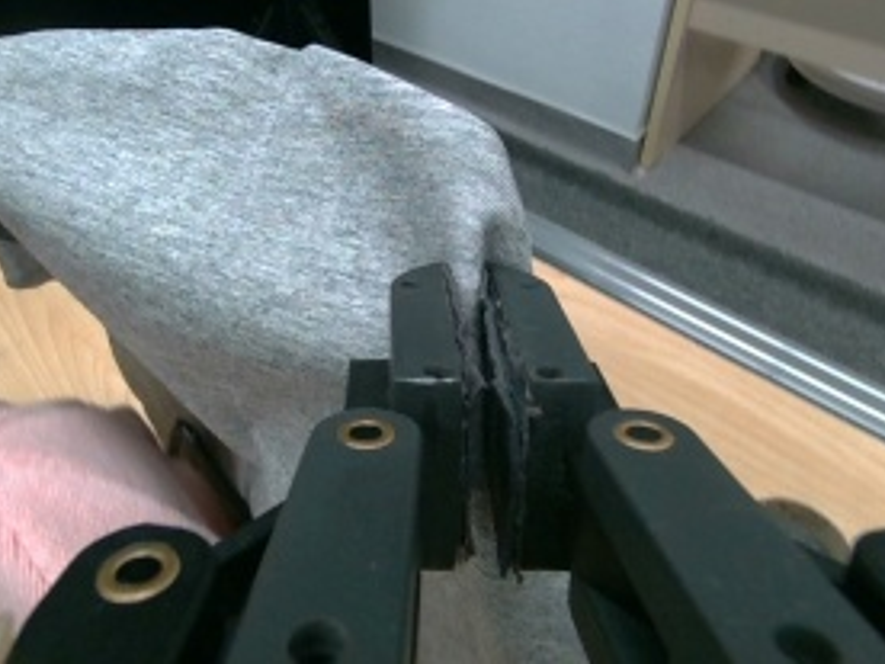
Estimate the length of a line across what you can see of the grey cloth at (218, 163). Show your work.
Actual size ≈ 7.2 cm
Opposite edges: (78, 294), (336, 54)
Size in pixels = √((336 − 78)² + (294 − 54)²) = 352 px
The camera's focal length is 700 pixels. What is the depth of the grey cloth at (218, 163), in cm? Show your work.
Depth = focal length × actual size ÷ size in pixels = 700 × 7.2 ÷ 352 = 14.3 cm
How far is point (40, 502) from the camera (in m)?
0.141
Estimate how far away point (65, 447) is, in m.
0.156
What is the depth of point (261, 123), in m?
0.137
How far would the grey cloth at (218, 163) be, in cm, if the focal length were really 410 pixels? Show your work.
Depth = focal length × actual size ÷ size in pixels = 410 × 7.2 ÷ 352 = 8.4 cm
